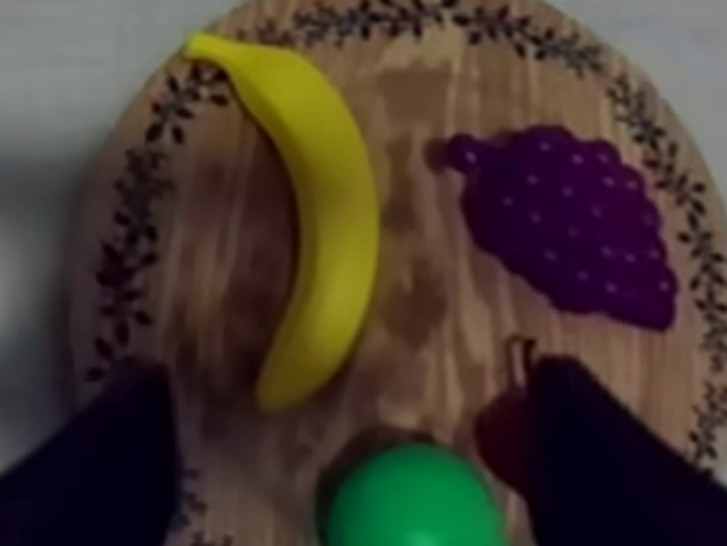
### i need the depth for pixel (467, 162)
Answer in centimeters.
35.1 cm

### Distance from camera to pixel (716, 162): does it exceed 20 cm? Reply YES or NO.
YES

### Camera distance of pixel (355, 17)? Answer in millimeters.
377 mm

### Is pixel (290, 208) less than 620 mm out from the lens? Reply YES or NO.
YES

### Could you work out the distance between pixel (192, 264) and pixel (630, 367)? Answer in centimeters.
19.9 cm

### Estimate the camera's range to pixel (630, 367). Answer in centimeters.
39.7 cm

